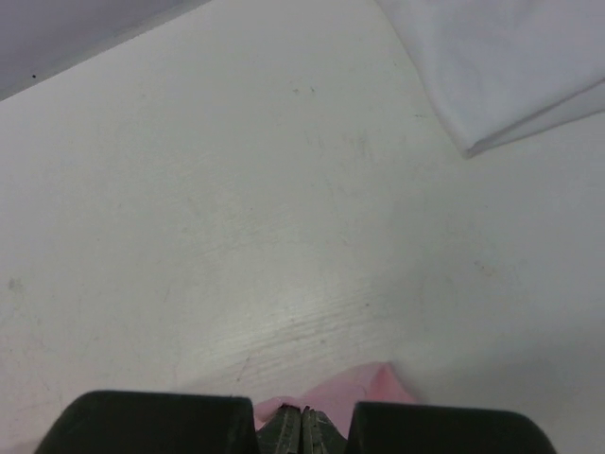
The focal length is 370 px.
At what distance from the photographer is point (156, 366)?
0.312m

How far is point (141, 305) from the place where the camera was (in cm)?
32.0

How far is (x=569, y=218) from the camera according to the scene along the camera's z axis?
0.807 ft

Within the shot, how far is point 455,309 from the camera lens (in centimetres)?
25.9

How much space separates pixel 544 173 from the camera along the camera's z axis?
252 millimetres

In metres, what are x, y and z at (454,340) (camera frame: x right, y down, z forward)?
(0.107, 0.079, 0.257)

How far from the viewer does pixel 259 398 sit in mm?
287

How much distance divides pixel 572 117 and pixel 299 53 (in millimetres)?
205

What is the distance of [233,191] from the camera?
30.8 centimetres

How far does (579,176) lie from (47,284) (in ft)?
1.462

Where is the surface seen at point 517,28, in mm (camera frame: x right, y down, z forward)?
(151, -137, 256)

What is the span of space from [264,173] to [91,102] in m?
0.193

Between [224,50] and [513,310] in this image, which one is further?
[224,50]

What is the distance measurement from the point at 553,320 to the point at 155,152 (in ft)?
1.094

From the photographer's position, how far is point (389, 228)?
10.80 inches

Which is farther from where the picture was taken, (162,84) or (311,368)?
(162,84)

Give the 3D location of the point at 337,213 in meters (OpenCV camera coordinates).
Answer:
(0.028, -0.010, 0.285)

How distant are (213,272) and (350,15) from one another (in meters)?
0.235

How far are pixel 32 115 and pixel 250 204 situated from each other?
0.836 ft

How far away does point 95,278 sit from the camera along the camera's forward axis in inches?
13.15
